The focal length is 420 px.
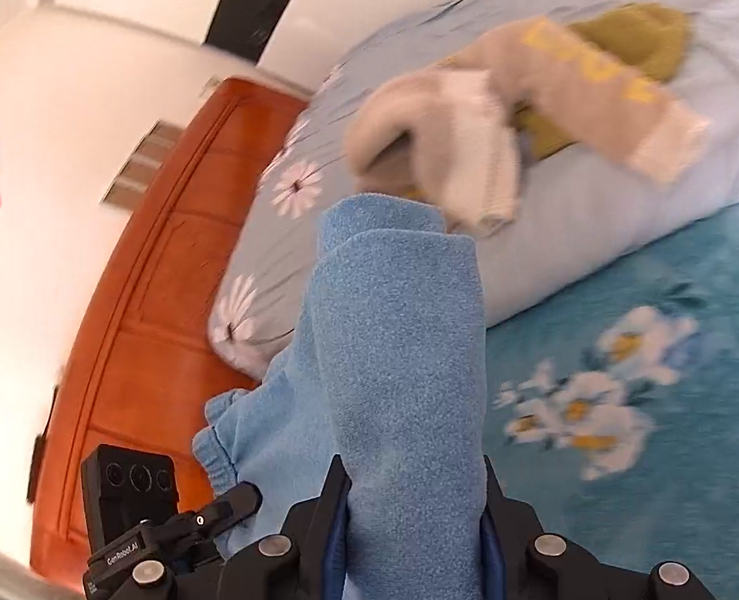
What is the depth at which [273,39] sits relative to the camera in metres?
1.51

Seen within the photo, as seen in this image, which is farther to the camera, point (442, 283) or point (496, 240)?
point (496, 240)

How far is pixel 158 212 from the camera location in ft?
3.71

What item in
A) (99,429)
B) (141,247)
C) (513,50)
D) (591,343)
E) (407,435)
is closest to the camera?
(407,435)

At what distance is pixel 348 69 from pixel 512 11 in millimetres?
553

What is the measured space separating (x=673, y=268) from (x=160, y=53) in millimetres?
2049

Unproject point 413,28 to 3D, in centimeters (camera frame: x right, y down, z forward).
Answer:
(11.3, -85.9, 110.9)

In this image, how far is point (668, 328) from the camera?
28.5 centimetres

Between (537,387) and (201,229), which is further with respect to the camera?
(201,229)

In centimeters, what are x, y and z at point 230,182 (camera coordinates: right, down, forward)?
(-43.8, -37.9, 123.8)

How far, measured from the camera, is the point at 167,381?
3.127 ft

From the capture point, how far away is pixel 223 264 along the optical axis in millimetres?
1126

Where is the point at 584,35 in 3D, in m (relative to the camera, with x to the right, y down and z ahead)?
(0.242, -0.329, 0.380)

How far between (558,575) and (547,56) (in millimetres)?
523

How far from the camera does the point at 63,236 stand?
1.11 m

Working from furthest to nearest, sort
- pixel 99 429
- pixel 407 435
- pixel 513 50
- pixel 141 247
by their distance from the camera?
pixel 141 247 > pixel 99 429 > pixel 513 50 > pixel 407 435

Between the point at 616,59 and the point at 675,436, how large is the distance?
0.39m

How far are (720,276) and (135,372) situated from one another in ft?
3.71

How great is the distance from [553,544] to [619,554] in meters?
0.27

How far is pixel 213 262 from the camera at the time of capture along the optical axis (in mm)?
1115

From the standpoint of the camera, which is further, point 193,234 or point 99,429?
point 193,234

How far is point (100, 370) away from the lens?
910mm

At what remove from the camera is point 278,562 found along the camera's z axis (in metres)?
0.07
